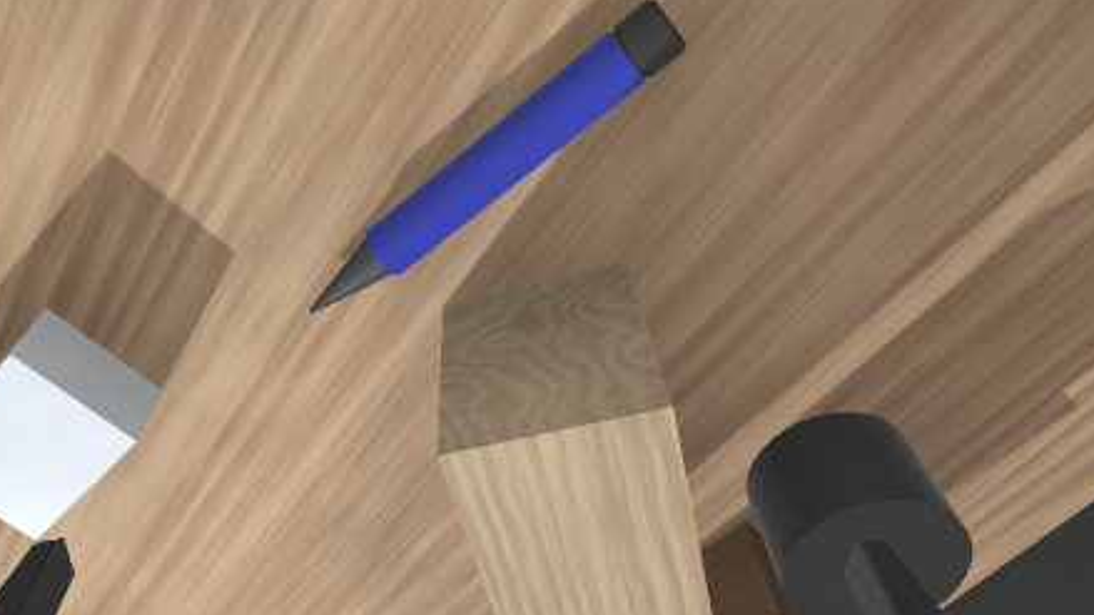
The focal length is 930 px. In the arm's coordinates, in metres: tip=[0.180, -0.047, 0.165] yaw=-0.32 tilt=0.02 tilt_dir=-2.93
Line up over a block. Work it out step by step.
Block: at (571, 481)
Where the gripper would land: (458, 244)
Gap right in the image ~ 0.018 m
Gap up in the image ~ -0.020 m
Image right, in the arm's axes = (cos(yaw), sin(yaw)) = (cos(-0.32), sin(-0.32)) = (0.949, -0.315)
Image up, in the arm's axes = (-sin(yaw), cos(yaw)) = (0.315, 0.949)
Move = gap right * image right + gap up * image up = 0.018 * (0.949, -0.315) + (-0.020) * (0.315, 0.949) = (0.011, -0.025) m
Goal = tip + move = (0.180, -0.047) + (0.011, -0.025) = (0.191, -0.072) m
Length of the move = sqrt(0.011**2 + (-0.025)**2) = 0.027 m
Lined up before the move (within 0.02 m)? 0.027 >= 0.02, so no
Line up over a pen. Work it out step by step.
Pen: at (512, 148)
Where the gripper would land: (458, 244)
Gap right in the image ~ 0.009 m
Gap up in the image ~ 0.023 m
Image right, in the arm's axes = (cos(yaw), sin(yaw)) = (cos(-0.32), sin(-0.32)) = (0.949, -0.315)
Image up, in the arm's axes = (-sin(yaw), cos(yaw)) = (0.315, 0.949)
Move = gap right * image right + gap up * image up = 0.009 * (0.949, -0.315) + 0.023 * (0.315, 0.949) = (0.016, 0.019) m
Goal = tip + move = (0.180, -0.047) + (0.016, 0.019) = (0.196, -0.028) m
Length of the move = sqrt(0.016**2 + 0.019**2) = 0.025 m
Lined up before the move (within 0.02 m)? 0.025 >= 0.02, so no
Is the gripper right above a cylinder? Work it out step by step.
Cylinder: at (843, 499)
Where the gripper would land: (458, 244)
Gap right in the image ~ 0.076 m
Gap up in the image ~ -0.043 m
Image right, in the arm's axes = (cos(yaw), sin(yaw)) = (cos(-0.32), sin(-0.32)) = (0.949, -0.315)
Image up, in the arm's axes = (-sin(yaw), cos(yaw)) = (0.315, 0.949)
Move = gap right * image right + gap up * image up = 0.076 * (0.949, -0.315) + (-0.043) * (0.315, 0.949) = (0.059, -0.065) m
Goal = tip + move = (0.180, -0.047) + (0.059, -0.065) = (0.239, -0.112) m
Length of the move = sqrt(0.059**2 + (-0.065)**2) = 0.088 m
Lined up (within 0.02 m)? 0.088 >= 0.02, so no
